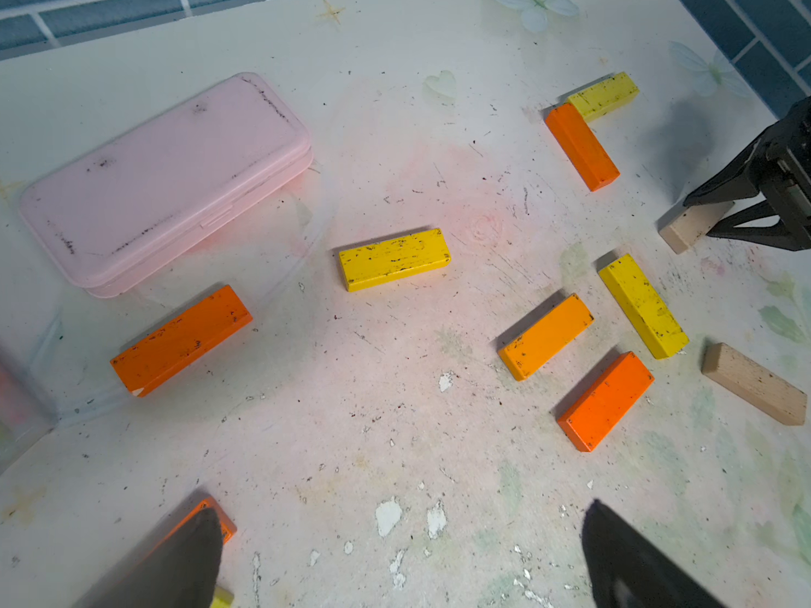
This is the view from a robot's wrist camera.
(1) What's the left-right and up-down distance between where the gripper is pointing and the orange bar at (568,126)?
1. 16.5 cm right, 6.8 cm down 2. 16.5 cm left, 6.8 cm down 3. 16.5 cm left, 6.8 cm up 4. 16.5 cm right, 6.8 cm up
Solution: 4
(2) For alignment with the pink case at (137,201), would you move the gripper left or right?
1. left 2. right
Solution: 1
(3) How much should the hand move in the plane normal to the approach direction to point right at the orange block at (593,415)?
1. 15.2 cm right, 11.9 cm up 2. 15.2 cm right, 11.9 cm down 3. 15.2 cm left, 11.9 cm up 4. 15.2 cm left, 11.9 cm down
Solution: 2
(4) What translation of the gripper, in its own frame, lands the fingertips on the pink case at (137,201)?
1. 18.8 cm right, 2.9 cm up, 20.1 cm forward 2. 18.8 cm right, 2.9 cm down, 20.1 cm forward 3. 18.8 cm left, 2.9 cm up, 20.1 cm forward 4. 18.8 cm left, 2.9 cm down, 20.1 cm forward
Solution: 3
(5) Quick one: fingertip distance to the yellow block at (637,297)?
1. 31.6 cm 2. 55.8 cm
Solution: 1
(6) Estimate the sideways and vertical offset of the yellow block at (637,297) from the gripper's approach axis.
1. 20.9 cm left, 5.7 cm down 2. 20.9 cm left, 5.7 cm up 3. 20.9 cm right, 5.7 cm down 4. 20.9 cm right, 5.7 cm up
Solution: 3
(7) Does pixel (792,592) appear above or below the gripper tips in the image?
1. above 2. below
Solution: 2
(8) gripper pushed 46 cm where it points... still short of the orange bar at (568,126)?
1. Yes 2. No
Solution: 2
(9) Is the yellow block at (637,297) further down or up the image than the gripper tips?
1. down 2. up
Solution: 2
